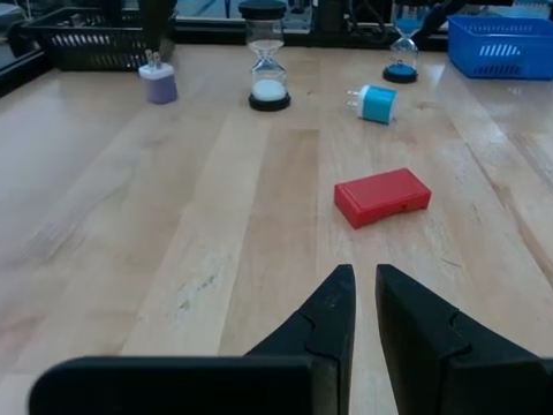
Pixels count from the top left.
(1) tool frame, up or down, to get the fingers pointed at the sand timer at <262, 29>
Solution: Go up.
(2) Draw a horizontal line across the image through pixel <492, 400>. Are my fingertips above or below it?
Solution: In the image, the fingertips are above pixel <492, 400>.
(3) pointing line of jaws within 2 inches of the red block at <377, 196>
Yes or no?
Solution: yes
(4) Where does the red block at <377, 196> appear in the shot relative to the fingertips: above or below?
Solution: The red block at <377, 196> appears above the fingertips in the shot.
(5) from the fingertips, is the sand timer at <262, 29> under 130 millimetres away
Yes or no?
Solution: no
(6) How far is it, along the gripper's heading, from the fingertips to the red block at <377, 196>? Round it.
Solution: The red block at <377, 196>: 15 centimetres.
